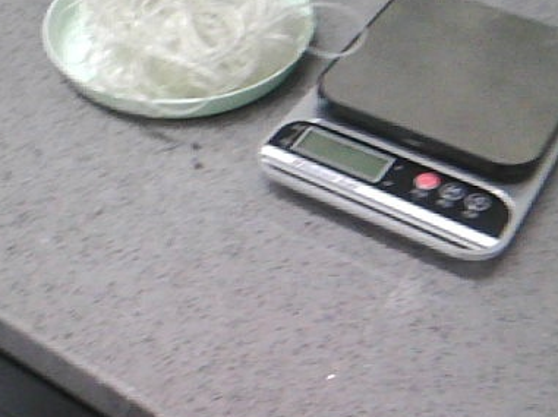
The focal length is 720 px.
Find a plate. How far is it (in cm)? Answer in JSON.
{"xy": [60, 25], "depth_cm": 50.4}
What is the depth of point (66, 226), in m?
0.407
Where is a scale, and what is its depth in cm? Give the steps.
Position in the image: (431, 135)
Edges: (329, 65), (555, 164)
Span in the image = √((555 - 329)² + (164 - 65)²) = 247 px
Real span ≈ 14.2 cm
Distance from the camera = focal length · real span / span in the image = 720 · 14.2 / 247 = 41.4 cm
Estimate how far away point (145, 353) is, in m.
0.355
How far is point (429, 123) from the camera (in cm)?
40.6
